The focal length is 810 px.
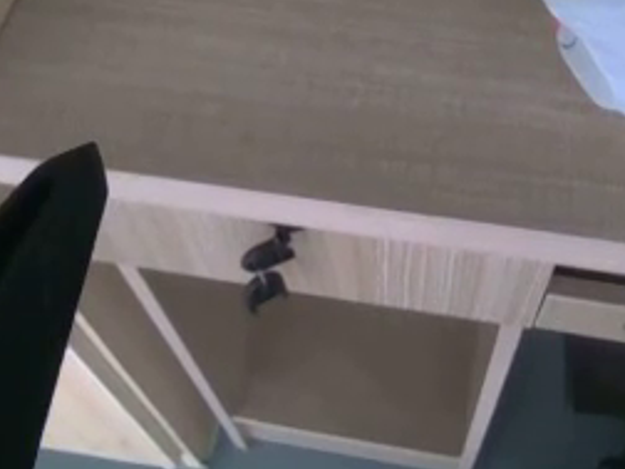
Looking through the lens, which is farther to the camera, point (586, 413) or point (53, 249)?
point (586, 413)

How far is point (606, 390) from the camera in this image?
1.040 meters

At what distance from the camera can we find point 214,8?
448mm

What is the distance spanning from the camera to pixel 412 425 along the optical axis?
0.927m

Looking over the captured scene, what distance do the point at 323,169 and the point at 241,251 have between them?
0.327 feet

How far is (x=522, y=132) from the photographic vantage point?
1.300 feet

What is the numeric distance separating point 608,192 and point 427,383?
1.980 ft

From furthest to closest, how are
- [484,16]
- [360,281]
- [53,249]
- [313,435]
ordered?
[313,435] > [360,281] > [484,16] > [53,249]

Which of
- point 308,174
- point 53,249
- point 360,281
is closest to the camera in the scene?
point 53,249

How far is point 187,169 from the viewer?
396 millimetres

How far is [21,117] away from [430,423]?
645 mm

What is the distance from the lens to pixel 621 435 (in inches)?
39.88

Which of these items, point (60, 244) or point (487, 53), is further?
point (487, 53)

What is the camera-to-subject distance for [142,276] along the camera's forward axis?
1.964ft

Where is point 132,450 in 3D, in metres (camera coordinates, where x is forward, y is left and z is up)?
(0.906, 0.198, -0.239)

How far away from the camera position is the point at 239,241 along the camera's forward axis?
46.1 centimetres

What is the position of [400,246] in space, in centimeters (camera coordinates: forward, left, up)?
(43.8, -4.8, -0.7)

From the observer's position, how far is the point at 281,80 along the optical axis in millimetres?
421

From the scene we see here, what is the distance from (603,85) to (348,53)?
0.462 feet

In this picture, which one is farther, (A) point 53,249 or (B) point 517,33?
(B) point 517,33

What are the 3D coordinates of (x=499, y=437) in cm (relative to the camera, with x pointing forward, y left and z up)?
(102.7, -23.8, -25.9)

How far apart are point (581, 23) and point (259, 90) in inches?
6.57

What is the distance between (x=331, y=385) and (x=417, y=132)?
0.600 metres
